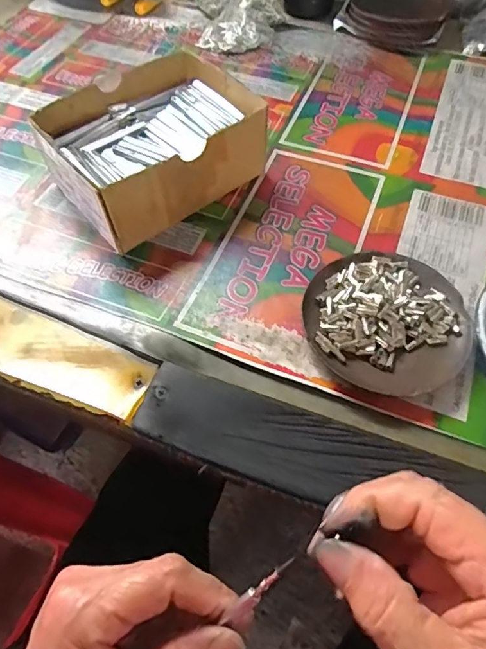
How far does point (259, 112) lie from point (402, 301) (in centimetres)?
18.7

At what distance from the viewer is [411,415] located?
1.048 ft

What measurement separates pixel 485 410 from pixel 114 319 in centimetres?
26.2

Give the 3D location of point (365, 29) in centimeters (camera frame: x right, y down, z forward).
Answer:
(14.7, -35.3, 55.5)

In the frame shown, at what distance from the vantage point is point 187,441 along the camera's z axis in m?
0.30

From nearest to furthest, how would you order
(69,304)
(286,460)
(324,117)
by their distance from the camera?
(286,460) → (69,304) → (324,117)

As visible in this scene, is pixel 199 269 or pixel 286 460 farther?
pixel 199 269

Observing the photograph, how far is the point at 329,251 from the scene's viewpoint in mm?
390

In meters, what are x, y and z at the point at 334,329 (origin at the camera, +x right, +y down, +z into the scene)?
(0.063, 0.003, 0.333)

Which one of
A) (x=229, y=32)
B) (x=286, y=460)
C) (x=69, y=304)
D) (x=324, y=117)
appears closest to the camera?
(x=286, y=460)

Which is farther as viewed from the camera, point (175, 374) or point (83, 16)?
point (83, 16)

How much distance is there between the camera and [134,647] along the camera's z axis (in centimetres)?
23.0

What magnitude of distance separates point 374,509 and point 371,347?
0.514 ft

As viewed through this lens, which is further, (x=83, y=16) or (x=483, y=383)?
(x=83, y=16)

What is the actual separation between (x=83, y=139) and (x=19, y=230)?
9.3cm

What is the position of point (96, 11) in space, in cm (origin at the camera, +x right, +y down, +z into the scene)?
(-19.0, -40.7, 60.6)

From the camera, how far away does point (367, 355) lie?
1.074 feet

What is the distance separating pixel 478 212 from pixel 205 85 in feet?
0.88

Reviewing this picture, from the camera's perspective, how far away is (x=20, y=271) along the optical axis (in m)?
0.38

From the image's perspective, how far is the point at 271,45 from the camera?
21.64 inches

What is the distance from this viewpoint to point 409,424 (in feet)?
1.03

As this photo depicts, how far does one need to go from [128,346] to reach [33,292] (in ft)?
0.30

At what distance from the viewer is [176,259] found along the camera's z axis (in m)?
0.39
